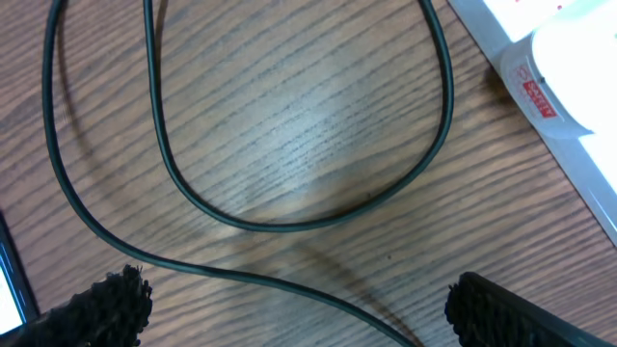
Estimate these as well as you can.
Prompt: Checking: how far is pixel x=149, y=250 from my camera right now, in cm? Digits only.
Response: 18.3

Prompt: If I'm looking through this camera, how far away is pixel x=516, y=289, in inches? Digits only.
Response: 6.6

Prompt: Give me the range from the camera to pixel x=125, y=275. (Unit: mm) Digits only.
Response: 84

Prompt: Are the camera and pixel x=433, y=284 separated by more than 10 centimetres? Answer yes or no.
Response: yes

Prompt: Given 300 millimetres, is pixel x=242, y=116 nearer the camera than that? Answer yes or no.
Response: yes

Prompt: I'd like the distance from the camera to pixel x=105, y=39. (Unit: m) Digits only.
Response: 0.184

